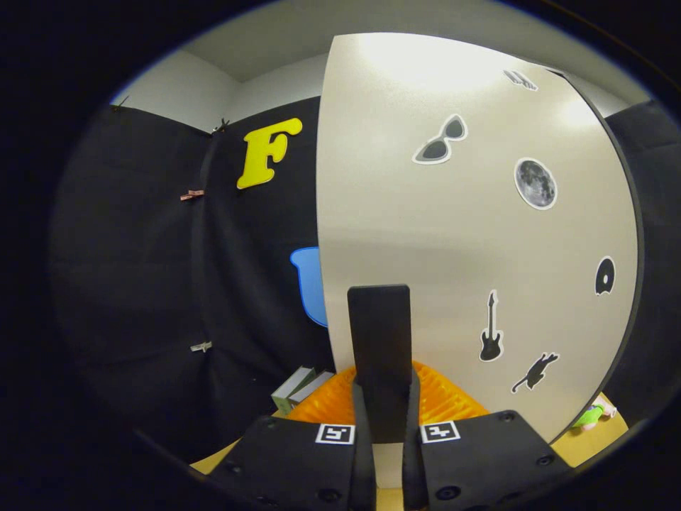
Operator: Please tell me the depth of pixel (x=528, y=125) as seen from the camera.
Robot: 12.1 cm
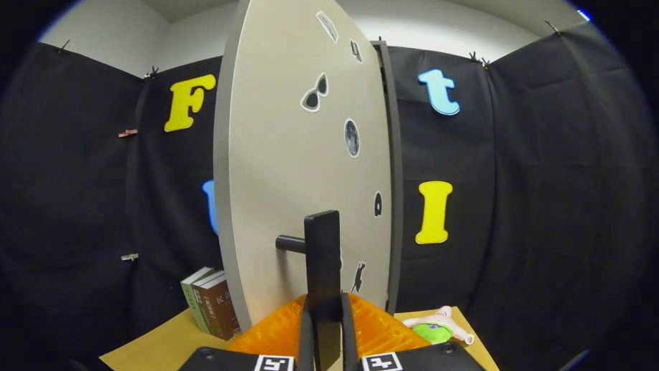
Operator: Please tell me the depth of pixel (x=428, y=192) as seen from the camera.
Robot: 79.5 cm
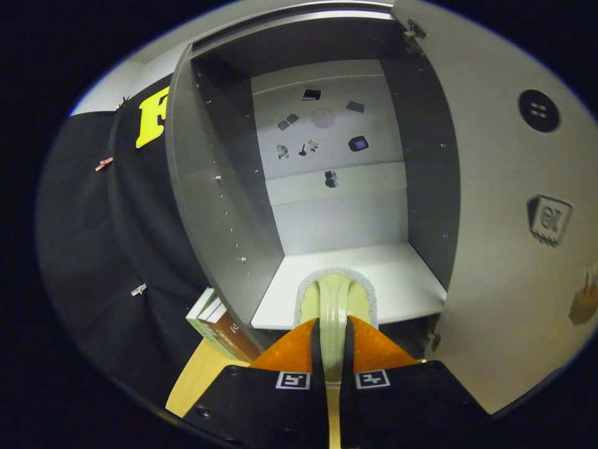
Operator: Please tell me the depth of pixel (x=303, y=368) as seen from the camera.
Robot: 7.8 cm
